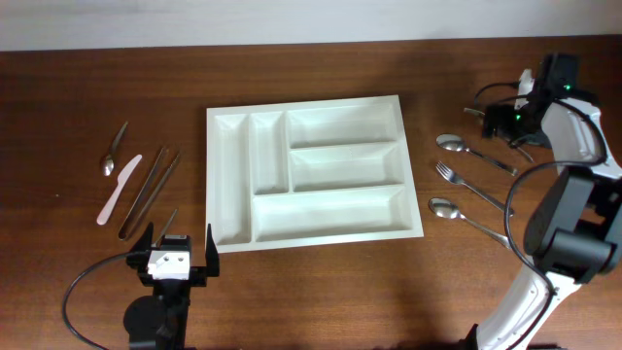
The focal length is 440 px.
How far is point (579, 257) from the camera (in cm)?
53.1
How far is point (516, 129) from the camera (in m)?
0.839
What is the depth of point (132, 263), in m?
0.703
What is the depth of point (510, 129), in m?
0.855
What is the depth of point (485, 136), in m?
0.884
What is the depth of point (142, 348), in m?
0.571
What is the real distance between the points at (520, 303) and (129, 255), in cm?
57.8
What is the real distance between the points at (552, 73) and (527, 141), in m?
0.151
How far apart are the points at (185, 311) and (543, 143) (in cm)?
71.2
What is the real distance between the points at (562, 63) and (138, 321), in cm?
76.3
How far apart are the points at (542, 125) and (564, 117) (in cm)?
6.4
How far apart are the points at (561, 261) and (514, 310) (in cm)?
11.2
